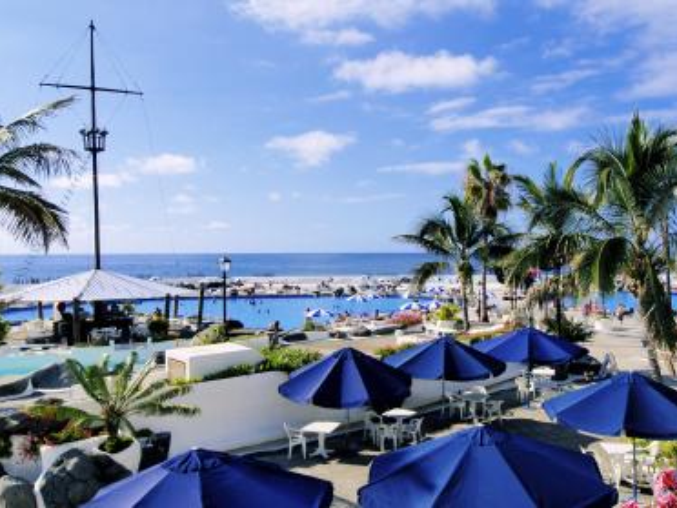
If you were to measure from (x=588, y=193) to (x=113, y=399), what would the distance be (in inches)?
418

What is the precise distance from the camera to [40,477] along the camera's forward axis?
10142 millimetres

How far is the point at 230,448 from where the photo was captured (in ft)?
42.3

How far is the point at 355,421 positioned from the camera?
47.5ft

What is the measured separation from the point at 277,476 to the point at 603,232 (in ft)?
32.5

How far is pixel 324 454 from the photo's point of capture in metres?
12.4

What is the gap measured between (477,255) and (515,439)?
746 inches

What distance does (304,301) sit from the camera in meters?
70.6

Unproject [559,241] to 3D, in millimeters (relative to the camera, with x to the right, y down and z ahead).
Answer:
(4889, -281, 14003)

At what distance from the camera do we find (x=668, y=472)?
4.83 m

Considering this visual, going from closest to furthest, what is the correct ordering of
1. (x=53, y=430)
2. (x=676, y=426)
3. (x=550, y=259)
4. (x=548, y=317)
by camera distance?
(x=676, y=426), (x=53, y=430), (x=550, y=259), (x=548, y=317)

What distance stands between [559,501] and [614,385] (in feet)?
11.3

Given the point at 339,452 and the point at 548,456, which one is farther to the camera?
the point at 339,452

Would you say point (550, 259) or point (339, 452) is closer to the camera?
point (339, 452)

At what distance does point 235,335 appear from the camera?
2455cm

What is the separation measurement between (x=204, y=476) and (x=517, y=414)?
10.3 meters

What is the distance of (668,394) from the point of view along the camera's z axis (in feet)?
28.6

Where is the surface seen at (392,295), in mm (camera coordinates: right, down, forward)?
(5986, 4595, 71252)

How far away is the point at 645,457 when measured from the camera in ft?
33.1

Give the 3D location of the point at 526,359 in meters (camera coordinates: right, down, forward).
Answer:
(4.16, 2.33, 14.03)

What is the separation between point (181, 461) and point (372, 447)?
682 cm

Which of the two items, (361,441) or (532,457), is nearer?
(532,457)

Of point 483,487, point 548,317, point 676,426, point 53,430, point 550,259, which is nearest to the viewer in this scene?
point 483,487
